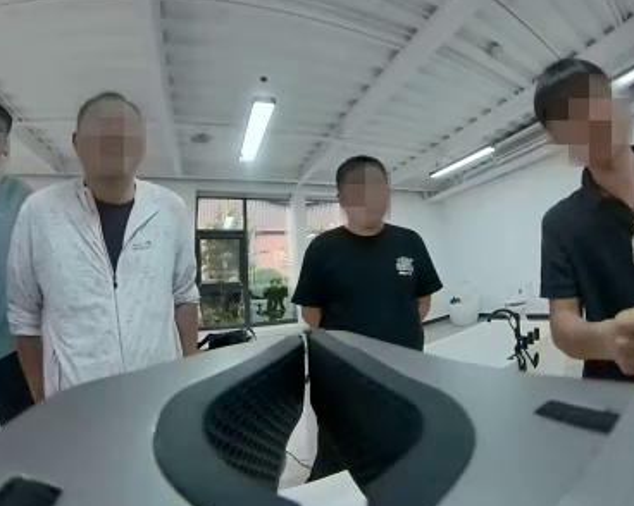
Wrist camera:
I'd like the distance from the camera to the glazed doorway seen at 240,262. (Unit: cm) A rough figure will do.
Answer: about 391 centimeters
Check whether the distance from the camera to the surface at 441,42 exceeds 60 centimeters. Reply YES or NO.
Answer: YES
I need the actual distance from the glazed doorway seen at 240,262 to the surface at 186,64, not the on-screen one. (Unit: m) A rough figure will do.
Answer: about 2.88 meters
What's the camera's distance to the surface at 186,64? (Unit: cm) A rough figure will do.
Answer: about 149 centimeters
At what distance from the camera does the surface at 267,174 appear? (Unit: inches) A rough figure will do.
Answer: about 144 inches
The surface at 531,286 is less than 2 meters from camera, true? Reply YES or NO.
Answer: NO
